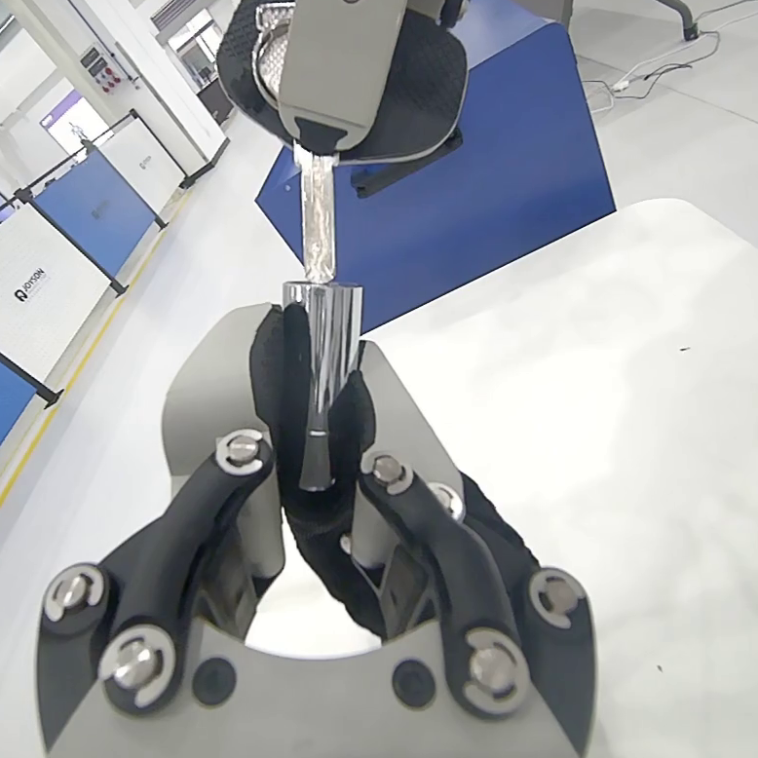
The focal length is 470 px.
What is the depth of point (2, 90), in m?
5.063
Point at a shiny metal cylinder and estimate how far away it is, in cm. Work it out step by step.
Pixel: (331, 308)
Opposite edges: (322, 284), (322, 489)
Size in pixels = 489 - 284 = 205 px
True size: about 4.9 cm
Distance from the camera = focal length * true size / size in pixels = 470 * 4.9 / 205 = 11.2 cm
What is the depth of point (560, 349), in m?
0.457
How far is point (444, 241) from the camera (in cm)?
62.4
